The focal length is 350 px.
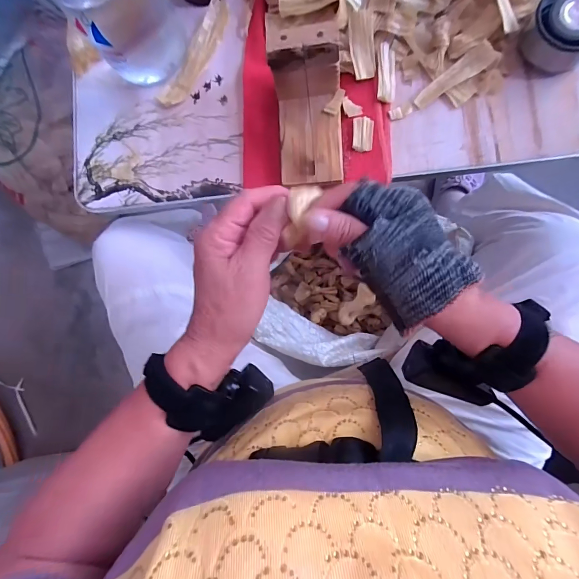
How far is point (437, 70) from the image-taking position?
13.29 inches

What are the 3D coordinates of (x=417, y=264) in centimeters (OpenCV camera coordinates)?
(7.7, -1.5, 20.8)

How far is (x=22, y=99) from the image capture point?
67.8cm

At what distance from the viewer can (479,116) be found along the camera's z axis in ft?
1.096

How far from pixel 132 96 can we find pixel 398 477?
44.4 centimetres

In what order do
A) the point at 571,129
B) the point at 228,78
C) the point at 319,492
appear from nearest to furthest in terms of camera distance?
the point at 319,492 < the point at 571,129 < the point at 228,78

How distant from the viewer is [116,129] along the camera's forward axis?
393mm

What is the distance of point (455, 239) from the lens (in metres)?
0.491

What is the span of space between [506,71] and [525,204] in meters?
0.229

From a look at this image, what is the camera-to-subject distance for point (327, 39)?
0.278 m

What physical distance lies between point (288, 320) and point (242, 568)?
35.2cm

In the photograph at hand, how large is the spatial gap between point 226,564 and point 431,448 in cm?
15.7

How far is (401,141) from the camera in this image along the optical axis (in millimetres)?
342

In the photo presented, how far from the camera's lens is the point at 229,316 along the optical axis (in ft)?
0.754

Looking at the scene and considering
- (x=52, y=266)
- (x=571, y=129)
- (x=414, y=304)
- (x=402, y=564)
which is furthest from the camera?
(x=52, y=266)

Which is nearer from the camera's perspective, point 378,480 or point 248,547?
point 248,547

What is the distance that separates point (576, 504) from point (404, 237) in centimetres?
16.7

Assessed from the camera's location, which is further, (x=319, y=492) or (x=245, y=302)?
(x=245, y=302)

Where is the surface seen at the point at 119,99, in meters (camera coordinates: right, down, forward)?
(-0.190, -0.213, 0.395)

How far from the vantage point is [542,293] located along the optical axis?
35.0 cm

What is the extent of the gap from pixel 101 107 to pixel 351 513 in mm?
460

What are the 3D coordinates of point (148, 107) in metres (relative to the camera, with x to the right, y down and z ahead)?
(-0.155, -0.201, 0.389)

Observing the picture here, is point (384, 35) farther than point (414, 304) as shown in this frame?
Yes
